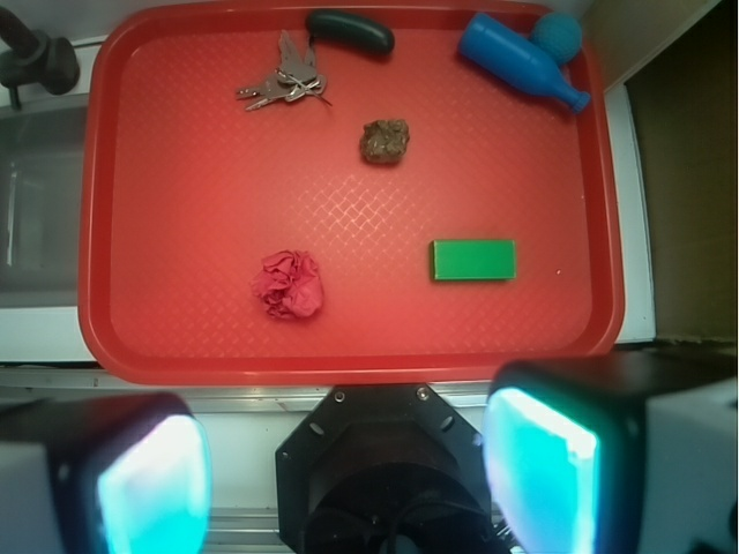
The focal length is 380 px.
viewer distance to the spot at pixel (213, 401) = 295mm.
the spot at pixel (117, 201) observed depth = 304mm.
measured depth of the spot at pixel (639, 20) = 259mm.
the spot at pixel (642, 38) distance from viewpoint = 261mm.
measured distance the spot at pixel (642, 38) to the spot at pixel (588, 222) = 147mm.
the spot at pixel (539, 119) distance to camera = 318mm.
